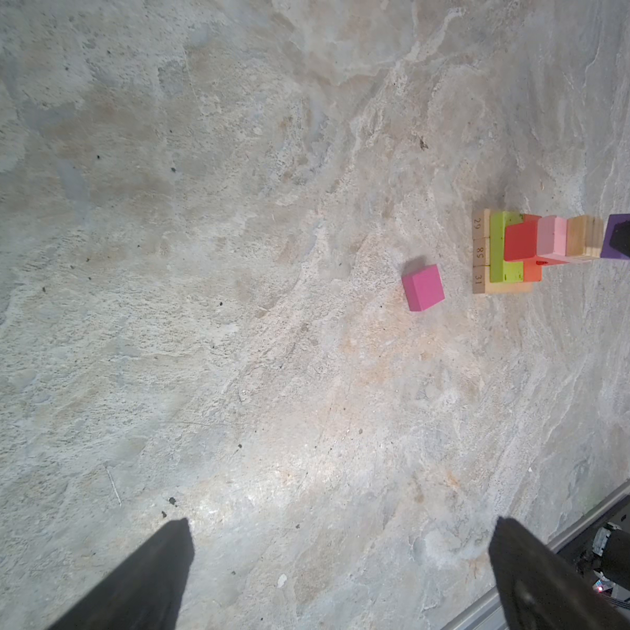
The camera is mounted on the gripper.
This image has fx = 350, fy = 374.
How far apart sideways are the gripper tips and the lime green block seen at <504, 272>, and in what direction? Use centimeters. Reply in plain English. Answer: Laterally, the lime green block seen at <504, 272> lies away from the gripper tips by 15.6 centimeters to the right.
How far should the end effector advance along its axis to be level with the lime green block seen at <504, 272>? Use centimeters. Reply in plain English. Answer: The approach-axis offset between the TCP and the lime green block seen at <504, 272> is 25.4 centimeters.
What's the approach distance from the fingertips to the magenta cube seen at <424, 287>? Use centimeters. Reply in plain English. Answer: The along-axis distance from the fingertips to the magenta cube seen at <424, 287> works out to 22.2 centimeters.
